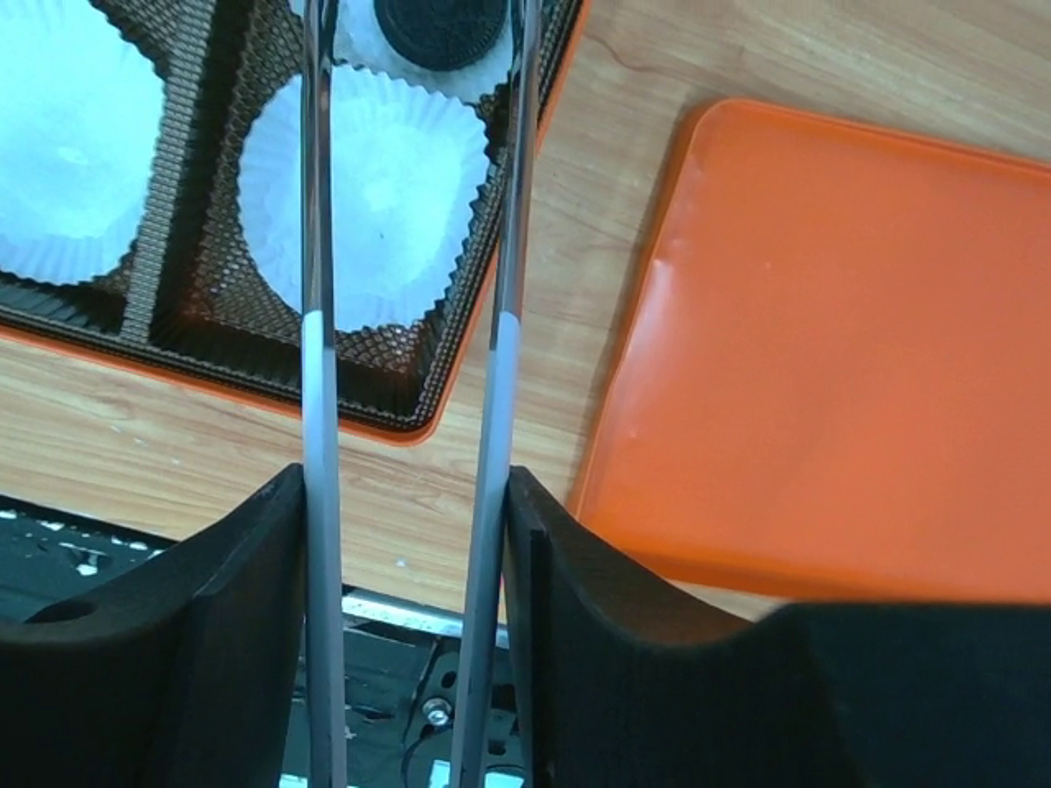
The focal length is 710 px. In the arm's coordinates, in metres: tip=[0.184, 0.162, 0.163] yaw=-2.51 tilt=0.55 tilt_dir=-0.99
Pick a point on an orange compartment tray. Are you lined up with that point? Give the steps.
Orange compartment tray: pixel (866, 444)
Where the gripper would land: (411, 337)
Offset right in the picture ≈ 0.205 m
Offset up in the picture ≈ -0.056 m
Picture right, in the arm's axes = (cos(yaw), sin(yaw)) = (cos(-2.51), sin(-2.51)) = (-0.807, -0.590)
Picture up, in the arm's axes = (-sin(yaw), cos(yaw)) = (0.590, -0.807)
Move = offset right × picture right + offset up × picture up = 0.205 × (-0.807, -0.590) + (-0.056) × (0.590, -0.807) = (-0.198, -0.076) m
New position = tip + move = (0.184, 0.162) + (-0.198, -0.076) = (-0.014, 0.086) m
Length of the move = √((-0.198)² + (-0.076)²) = 0.212 m
Lined up (within 0.02 m)? 0.212 ≥ 0.02, so no
